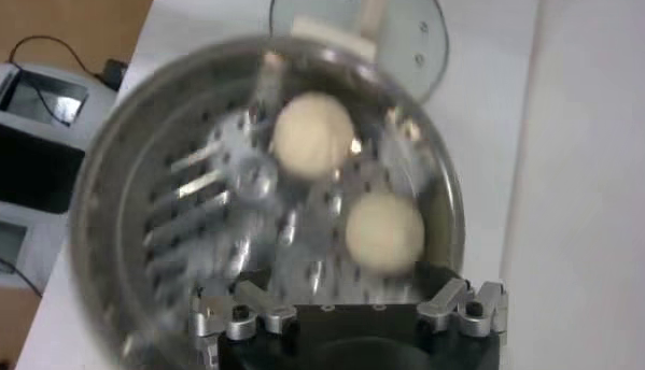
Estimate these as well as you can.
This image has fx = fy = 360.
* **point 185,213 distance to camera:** 13 in
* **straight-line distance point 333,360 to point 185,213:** 9 in
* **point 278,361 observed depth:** 5 in
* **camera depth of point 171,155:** 13 in
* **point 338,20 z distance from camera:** 21 in
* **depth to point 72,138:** 37 in
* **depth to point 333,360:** 5 in
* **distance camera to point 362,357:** 5 in
